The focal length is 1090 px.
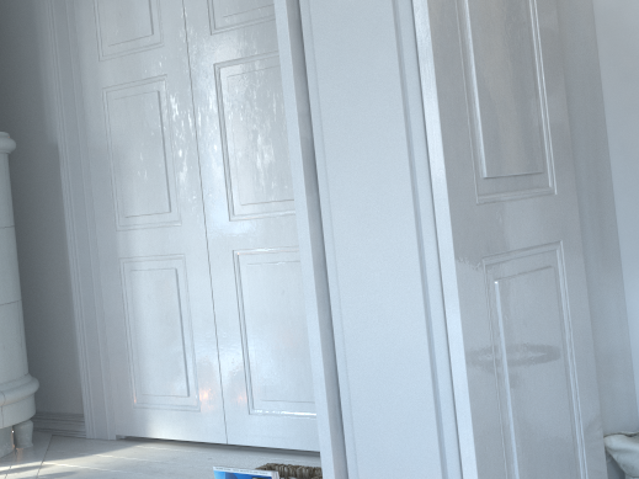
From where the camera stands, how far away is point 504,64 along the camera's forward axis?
100 inches

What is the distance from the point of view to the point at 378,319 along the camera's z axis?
2.42 m

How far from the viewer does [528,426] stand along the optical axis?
2.51 meters

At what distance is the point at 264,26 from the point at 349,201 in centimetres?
172

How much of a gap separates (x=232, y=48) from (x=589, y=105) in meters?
1.46

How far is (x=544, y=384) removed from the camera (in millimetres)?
2597

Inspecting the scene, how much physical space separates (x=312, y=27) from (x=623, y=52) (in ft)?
3.83

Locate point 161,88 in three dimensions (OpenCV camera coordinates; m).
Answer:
(-0.63, -0.61, 4.32)

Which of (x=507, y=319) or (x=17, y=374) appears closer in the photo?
(x=507, y=319)

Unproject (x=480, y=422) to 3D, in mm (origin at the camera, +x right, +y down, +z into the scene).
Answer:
(332, 380, 2335)

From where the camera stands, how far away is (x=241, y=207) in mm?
4133

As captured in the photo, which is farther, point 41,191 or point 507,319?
point 41,191

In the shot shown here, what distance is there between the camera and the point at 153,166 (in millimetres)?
4369

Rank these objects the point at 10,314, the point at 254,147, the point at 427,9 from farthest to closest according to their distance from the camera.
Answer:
the point at 10,314
the point at 254,147
the point at 427,9

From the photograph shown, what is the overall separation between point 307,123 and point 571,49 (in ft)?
3.17

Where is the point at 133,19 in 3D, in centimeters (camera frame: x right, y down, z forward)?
(-76, -90, 437)

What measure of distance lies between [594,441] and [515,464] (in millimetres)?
424

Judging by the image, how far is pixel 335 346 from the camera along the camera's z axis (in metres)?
2.51

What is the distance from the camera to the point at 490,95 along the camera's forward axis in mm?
2477

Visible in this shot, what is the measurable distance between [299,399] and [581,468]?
1.48 metres

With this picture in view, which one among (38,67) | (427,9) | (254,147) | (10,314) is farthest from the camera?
(38,67)

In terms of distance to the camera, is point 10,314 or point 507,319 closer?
point 507,319

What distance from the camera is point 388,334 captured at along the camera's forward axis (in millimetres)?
2413
